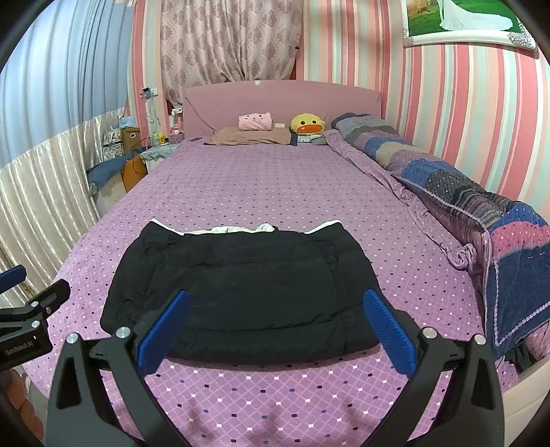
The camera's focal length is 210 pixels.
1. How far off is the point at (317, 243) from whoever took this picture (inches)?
17.7
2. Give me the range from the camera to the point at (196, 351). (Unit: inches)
11.3
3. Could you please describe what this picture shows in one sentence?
A robot gripper's view of a bedroom shows a large bed with a pink patterned sheet, a black garment laid flat on it, and rumpled bedding along the right side.
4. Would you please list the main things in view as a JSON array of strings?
["bed", "headboard", "black garment", "pink patterned sheet", "yellow duck plush", "small pink patterned item", "rumpled multicoloured blanket", "curtains", "striped wall", "wall picture", "robot grippers"]
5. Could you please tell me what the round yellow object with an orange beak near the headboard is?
It looks like a plush duck or a duck-shaped cushion.
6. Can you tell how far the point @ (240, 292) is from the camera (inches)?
13.6
